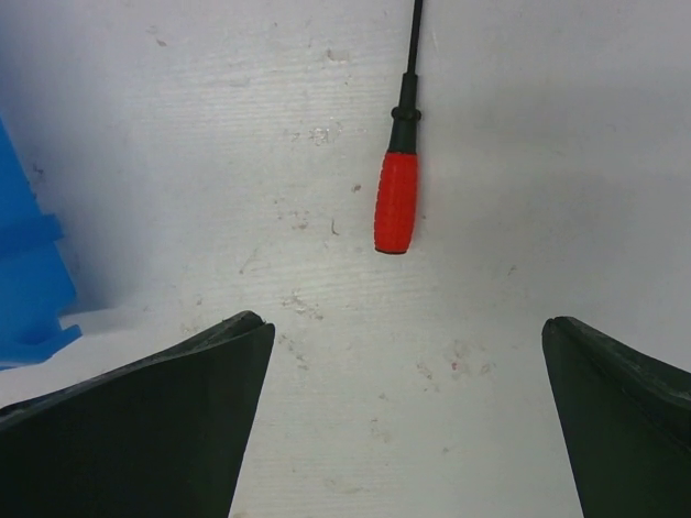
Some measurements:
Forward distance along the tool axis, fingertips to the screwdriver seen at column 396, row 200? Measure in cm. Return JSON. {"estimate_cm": 11.2}
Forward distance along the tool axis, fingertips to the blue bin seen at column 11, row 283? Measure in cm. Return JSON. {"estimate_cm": 7.3}
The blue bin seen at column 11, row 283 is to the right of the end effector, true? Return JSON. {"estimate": false}
